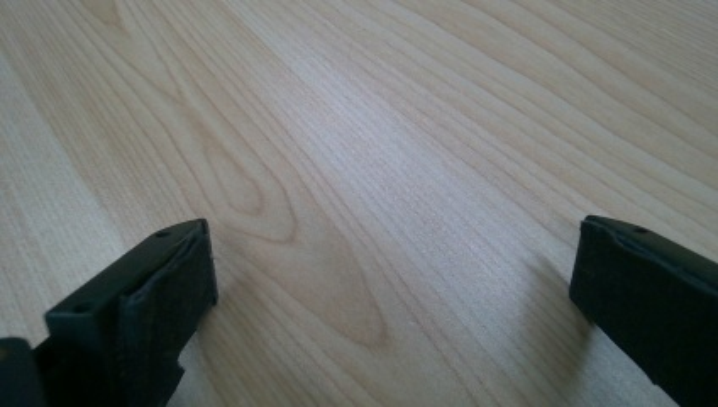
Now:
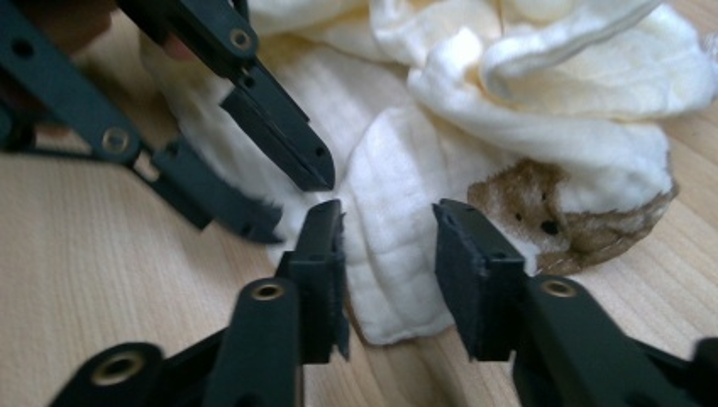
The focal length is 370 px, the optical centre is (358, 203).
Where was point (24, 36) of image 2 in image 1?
out of view
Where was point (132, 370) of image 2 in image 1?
on the gripper
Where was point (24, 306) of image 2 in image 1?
out of view
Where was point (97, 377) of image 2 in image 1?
on the gripper
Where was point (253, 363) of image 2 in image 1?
on the gripper
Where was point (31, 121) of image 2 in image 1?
out of view
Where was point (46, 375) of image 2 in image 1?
out of view
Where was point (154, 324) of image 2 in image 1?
out of view
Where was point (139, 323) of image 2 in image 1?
out of view
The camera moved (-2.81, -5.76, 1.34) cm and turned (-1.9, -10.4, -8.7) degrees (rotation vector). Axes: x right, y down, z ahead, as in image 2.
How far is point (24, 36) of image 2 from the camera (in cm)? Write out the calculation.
Same point in image 1: out of view, so can't triangulate
Depth by eye ≈ 7.5 cm
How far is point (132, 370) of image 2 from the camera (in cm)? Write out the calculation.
Same point in image 1: it moves with the camera, so can't triangulate
Depth by eye ≈ 5.2 cm
